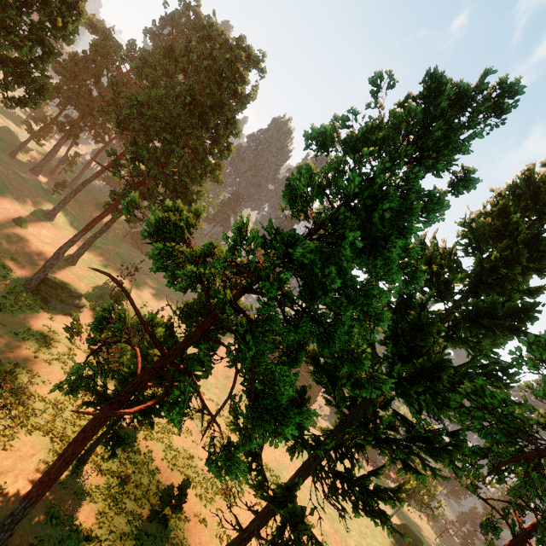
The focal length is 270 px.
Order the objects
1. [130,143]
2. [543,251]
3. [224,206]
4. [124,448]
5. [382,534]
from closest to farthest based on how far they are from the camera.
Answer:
[543,251] < [124,448] < [130,143] < [382,534] < [224,206]

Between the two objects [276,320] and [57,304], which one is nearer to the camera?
[276,320]

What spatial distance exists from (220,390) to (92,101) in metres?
50.3

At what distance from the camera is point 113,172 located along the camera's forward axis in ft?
81.8

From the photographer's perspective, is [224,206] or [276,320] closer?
[276,320]

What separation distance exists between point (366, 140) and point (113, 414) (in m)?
9.88

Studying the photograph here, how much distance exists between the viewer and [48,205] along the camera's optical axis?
42.8m

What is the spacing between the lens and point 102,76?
1800 inches

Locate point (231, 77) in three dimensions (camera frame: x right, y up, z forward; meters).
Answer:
(-3.96, 18.75, 26.14)

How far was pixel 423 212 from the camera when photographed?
28.2 ft

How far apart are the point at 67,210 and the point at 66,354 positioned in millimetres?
36631

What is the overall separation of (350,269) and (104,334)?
959 centimetres

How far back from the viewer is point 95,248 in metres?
45.2

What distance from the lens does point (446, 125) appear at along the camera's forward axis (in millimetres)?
7676

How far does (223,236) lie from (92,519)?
1913 centimetres

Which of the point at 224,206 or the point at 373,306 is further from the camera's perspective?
the point at 224,206

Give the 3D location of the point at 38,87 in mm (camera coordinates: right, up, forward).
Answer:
(-19006, 15059, 22156)

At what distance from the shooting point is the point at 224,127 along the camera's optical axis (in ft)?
87.6

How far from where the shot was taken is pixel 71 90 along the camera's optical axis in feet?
151

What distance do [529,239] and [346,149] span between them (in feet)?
34.1

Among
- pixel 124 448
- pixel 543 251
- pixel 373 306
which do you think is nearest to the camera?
pixel 373 306

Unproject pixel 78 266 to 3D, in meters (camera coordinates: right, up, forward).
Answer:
(-26.40, 0.87, 36.97)

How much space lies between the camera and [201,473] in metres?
24.4
